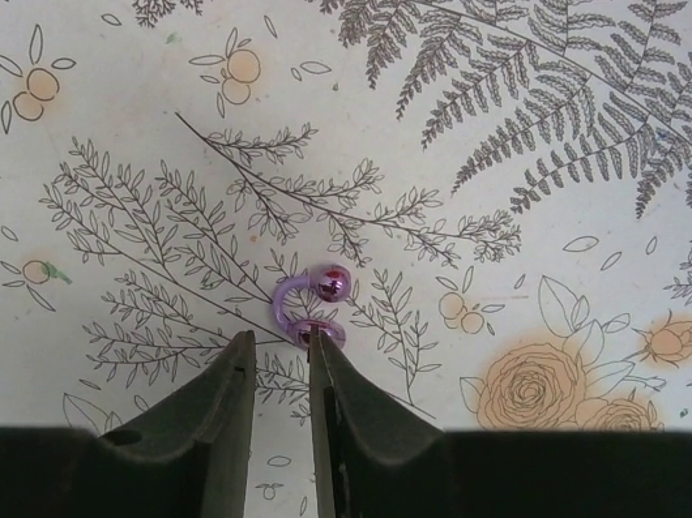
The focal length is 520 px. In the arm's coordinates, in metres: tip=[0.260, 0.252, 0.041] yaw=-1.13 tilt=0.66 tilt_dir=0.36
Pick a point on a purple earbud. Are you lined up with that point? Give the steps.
Purple earbud: at (330, 283)
Spot straight below the gripper: (277, 316)
Gap right in the image ≈ 0.018 m
Gap up in the image ≈ 0.012 m
Image right, in the arm's axes = (cos(yaw), sin(yaw)) = (cos(-1.13), sin(-1.13)) = (0.427, -0.904)
Image up, in the arm's axes = (-sin(yaw), cos(yaw)) = (0.904, 0.427)
Move = gap right * image right + gap up * image up = 0.018 * (0.427, -0.904) + 0.012 * (0.904, 0.427) = (0.019, -0.011) m
Target = tip + move = (0.260, 0.252) + (0.019, -0.011) = (0.279, 0.241) m
Length of the move = sqrt(0.019^2 + (-0.011)^2) = 0.022 m
Lined up (within 0.02 m)? 0.022 >= 0.02, so no
